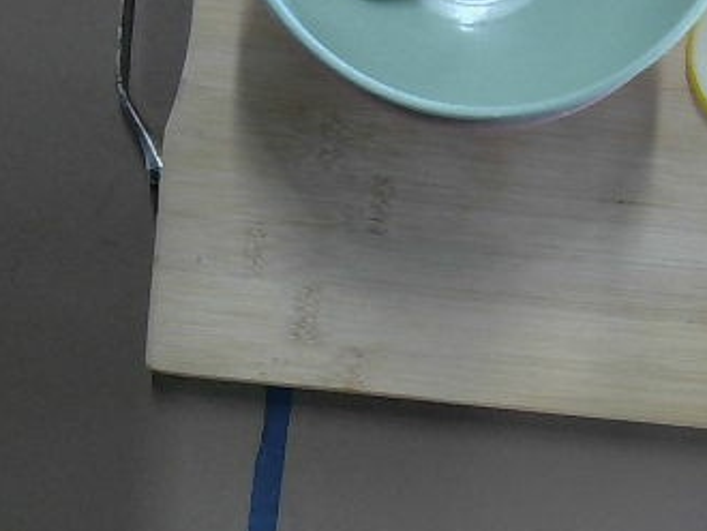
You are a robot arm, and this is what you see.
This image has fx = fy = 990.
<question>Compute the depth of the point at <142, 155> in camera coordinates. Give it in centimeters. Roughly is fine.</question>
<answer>34 cm</answer>
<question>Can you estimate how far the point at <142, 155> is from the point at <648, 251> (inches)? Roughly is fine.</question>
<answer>7 in</answer>
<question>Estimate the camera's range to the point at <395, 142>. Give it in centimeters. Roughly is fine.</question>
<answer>33 cm</answer>
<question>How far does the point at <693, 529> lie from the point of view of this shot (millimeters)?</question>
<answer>336 mm</answer>
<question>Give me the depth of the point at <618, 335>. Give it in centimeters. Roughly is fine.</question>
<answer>33 cm</answer>
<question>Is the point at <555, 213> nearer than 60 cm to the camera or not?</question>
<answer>yes</answer>
